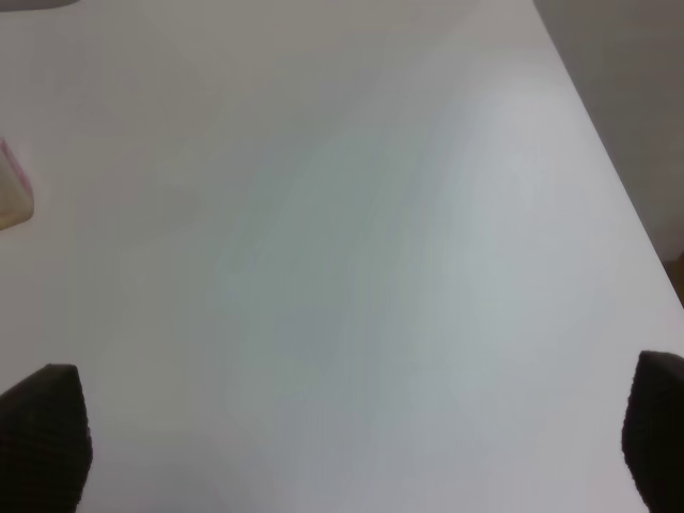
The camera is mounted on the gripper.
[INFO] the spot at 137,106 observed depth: 19 inches
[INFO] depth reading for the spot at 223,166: 17 inches
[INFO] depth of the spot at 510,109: 19 inches
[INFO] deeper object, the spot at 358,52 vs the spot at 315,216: the spot at 358,52
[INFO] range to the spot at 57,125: 18 inches
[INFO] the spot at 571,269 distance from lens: 15 inches
